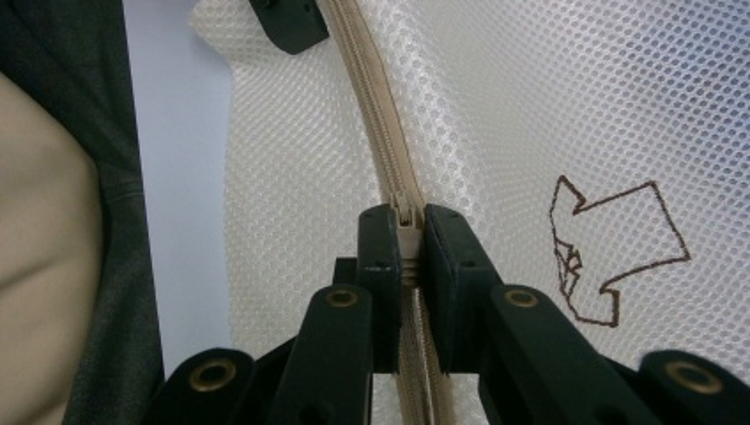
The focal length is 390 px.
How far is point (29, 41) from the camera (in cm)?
23.7
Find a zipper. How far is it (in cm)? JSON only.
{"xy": [423, 383], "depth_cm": 9.5}
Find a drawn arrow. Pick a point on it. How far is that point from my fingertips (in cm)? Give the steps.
Where the fingertips would meet: pixel (404, 234), depth ≈ 11.2 cm
Drawn arrow: pixel (618, 238), depth ≈ 16.0 cm
Ahead = object depth − fingertip depth = 16.0 − 11.2 = 4.8 cm
Right of the fingertips ≈ 9.3 cm
Down from the fingertips ≈ 0.4 cm
Total distance = √(ahead² + right² + down²) = √(4.8² + 9.3² + 0.4²) = 10.5 cm
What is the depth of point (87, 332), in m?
0.214
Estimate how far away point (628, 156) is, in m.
0.160
